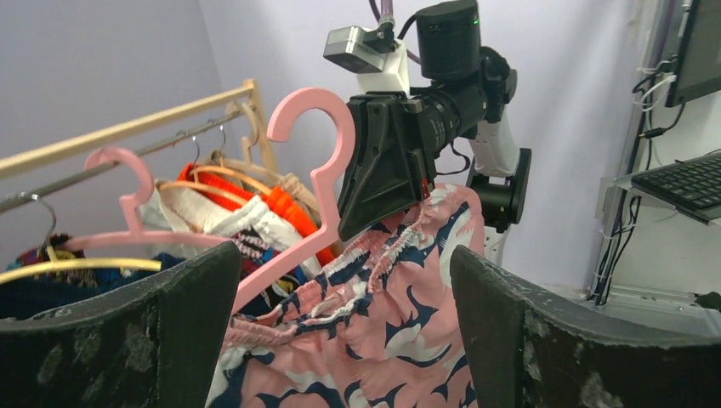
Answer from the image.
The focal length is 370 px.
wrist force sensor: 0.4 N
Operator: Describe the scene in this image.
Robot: A robot arm's gripper holds a patterned garment by a pink hanger, with a rack of clothes on hangers behind it and the camera's own dark gripper fingers in the foreground.
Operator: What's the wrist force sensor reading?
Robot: The wrist force sensor reads 0.4 N.
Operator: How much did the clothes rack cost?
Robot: Can't tell the rack's price from a photo.
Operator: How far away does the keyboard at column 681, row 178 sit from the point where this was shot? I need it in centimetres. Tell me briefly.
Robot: About 67.0 centimetres.
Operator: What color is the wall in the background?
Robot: Pale lavender-white
